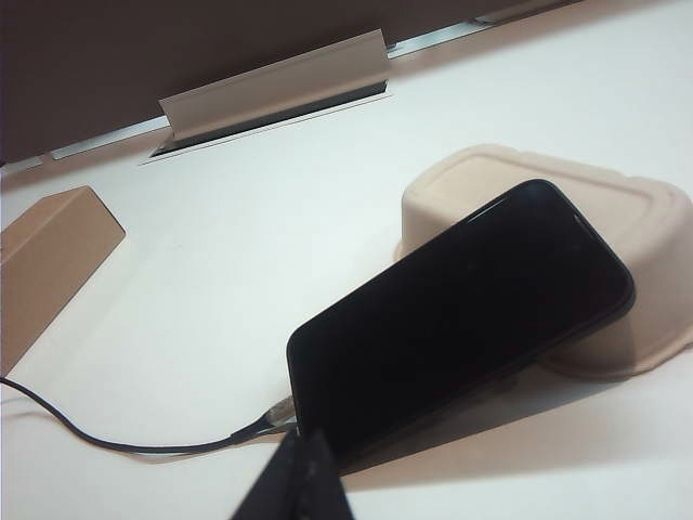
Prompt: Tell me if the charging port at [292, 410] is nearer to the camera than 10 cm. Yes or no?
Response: no

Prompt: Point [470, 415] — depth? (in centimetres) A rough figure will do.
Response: The camera is 24 cm from point [470, 415].

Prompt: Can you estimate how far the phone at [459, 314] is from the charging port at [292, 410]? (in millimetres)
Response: 107 mm

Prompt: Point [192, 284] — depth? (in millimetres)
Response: 418 mm from the camera.

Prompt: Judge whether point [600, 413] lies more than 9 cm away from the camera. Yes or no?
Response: yes

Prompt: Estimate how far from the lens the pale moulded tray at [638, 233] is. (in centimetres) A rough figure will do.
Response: Close to 22 cm.

